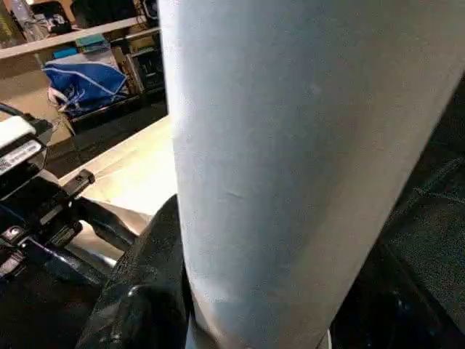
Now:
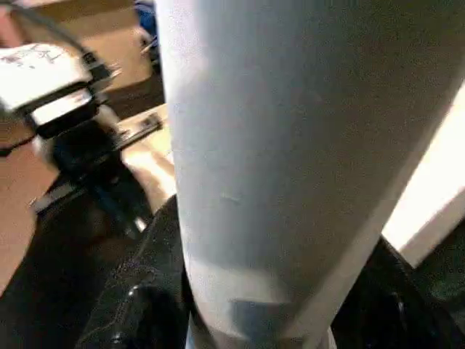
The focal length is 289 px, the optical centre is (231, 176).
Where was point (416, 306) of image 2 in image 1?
on the gripper
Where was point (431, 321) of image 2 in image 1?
on the gripper
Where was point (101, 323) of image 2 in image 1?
on the gripper
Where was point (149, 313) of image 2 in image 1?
on the gripper
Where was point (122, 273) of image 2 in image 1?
on the gripper
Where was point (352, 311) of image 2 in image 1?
on the gripper
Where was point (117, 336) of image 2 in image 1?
on the gripper
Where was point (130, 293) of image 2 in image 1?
on the gripper
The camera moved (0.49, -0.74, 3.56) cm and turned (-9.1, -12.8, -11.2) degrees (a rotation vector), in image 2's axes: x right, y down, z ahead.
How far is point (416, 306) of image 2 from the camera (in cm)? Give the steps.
In image 1: it moves with the camera, so can't triangulate
Estimated depth ~ 6.3 cm
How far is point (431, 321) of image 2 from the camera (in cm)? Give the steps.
In image 1: it moves with the camera, so can't triangulate
Estimated depth ~ 6.0 cm
